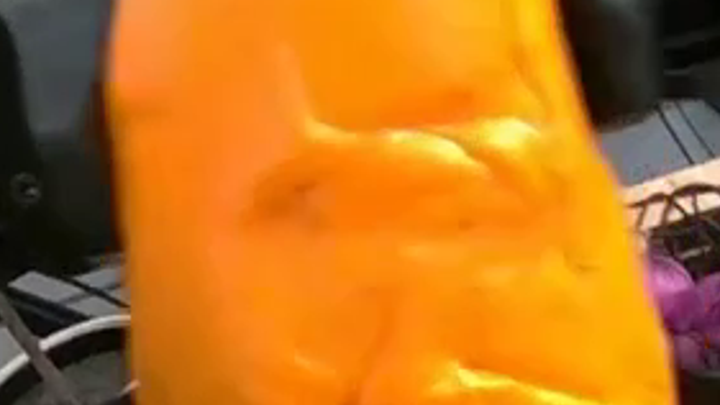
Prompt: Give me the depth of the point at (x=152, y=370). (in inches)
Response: 3.0 inches.

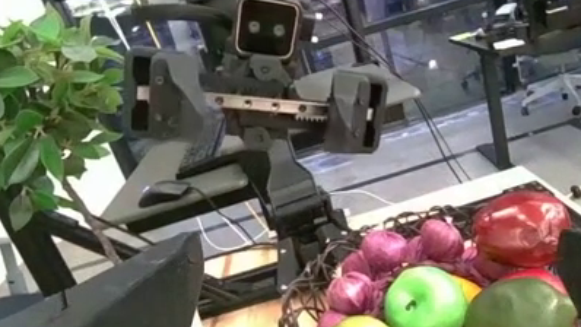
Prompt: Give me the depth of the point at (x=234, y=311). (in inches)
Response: 28.0 inches.

